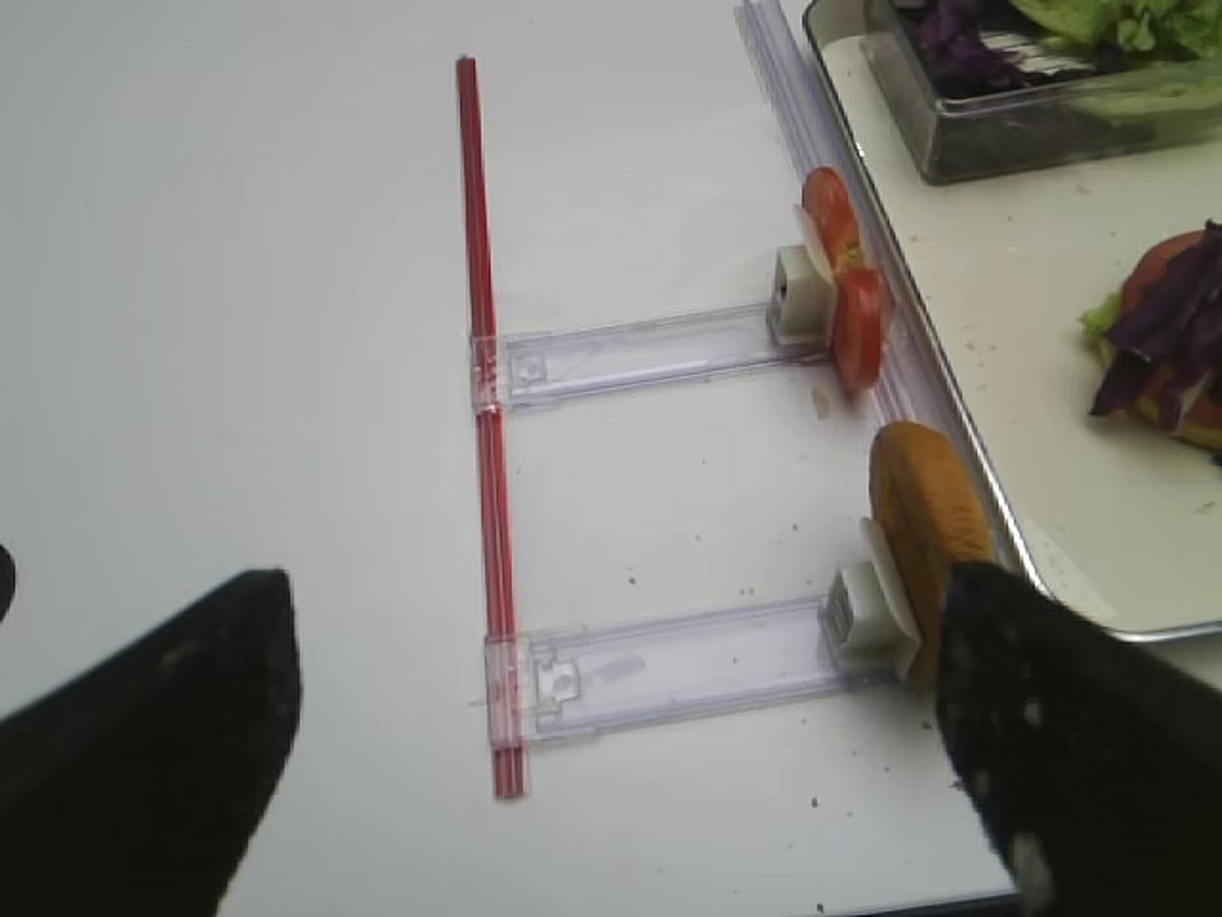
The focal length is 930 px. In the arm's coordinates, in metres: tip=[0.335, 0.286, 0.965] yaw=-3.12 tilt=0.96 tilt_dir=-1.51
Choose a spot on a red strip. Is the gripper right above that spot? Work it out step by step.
Red strip: pixel (489, 425)
Going straight down, the gripper lands at: (647, 869)
Offset right in the image ≈ -0.061 m
Offset up in the image ≈ 0.170 m
Image right, in the arm's axes = (cos(yaw), sin(yaw)) = (cos(-3.12), sin(-3.12)) = (-1.000, -0.022)
Image up, in the arm's axes = (-sin(yaw), cos(yaw)) = (0.022, -1.000)
Move = offset right × image right + offset up × image up = -0.061 × (-1.000, -0.022) + 0.170 × (0.022, -1.000) = (0.065, -0.169) m
New position = tip + move = (0.335, 0.286) + (0.065, -0.169) = (0.400, 0.117) m
Length of the move = √(0.065² + (-0.169)²) = 0.181 m
Lined up (within 0.02 m)? 0.181 ≥ 0.02, so no
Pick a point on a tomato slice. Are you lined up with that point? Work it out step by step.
Tomato slice: pixel (863, 291)
Going straight down, the gripper lands at: (647, 869)
Offset right in the image ≈ 0.087 m
Offset up in the image ≈ 0.183 m
Image right, in the arm's axes = (cos(yaw), sin(yaw)) = (cos(-3.12), sin(-3.12)) = (-1.000, -0.022)
Image up, in the arm's axes = (-sin(yaw), cos(yaw)) = (0.022, -1.000)
Move = offset right × image right + offset up × image up = 0.087 × (-1.000, -0.022) + 0.183 × (0.022, -1.000) = (-0.083, -0.185) m
New position = tip + move = (0.335, 0.286) + (-0.083, -0.185) = (0.252, 0.101) m
Length of the move = √((-0.083)² + (-0.185)²) = 0.203 m
Lined up (within 0.02 m)? 0.203 ≥ 0.02, so no
